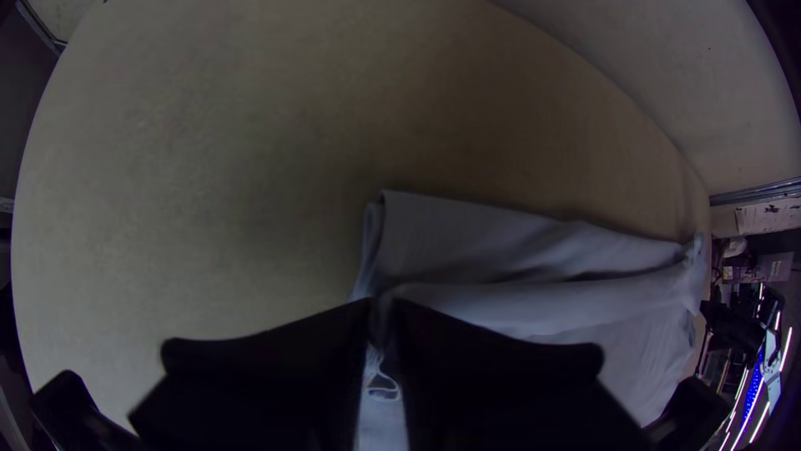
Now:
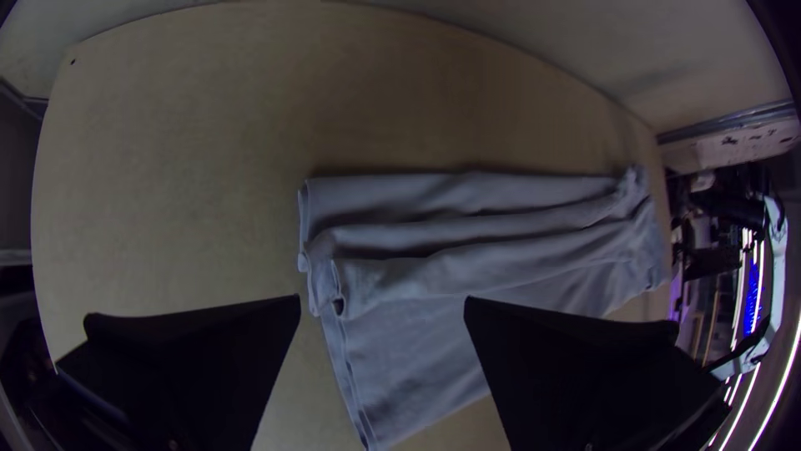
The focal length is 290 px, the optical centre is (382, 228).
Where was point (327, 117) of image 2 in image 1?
[420, 113]
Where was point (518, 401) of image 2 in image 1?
on the gripper
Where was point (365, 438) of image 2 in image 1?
out of view
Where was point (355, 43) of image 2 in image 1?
[458, 30]
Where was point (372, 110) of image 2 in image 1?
[477, 118]
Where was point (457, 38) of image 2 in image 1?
[562, 56]
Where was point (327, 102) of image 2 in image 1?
[421, 93]
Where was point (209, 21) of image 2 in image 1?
out of view
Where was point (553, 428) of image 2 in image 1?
on the gripper
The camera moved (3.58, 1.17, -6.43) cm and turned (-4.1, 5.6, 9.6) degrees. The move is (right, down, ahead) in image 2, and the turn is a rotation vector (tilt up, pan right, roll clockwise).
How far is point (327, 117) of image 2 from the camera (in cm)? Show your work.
Match in image 1: (420, 113)
Lens distortion: too large to triangulate
Estimated depth: about 20.2 cm
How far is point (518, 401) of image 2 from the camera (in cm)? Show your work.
Match in image 1: it moves with the camera, so can't triangulate
Estimated depth: about 6.6 cm
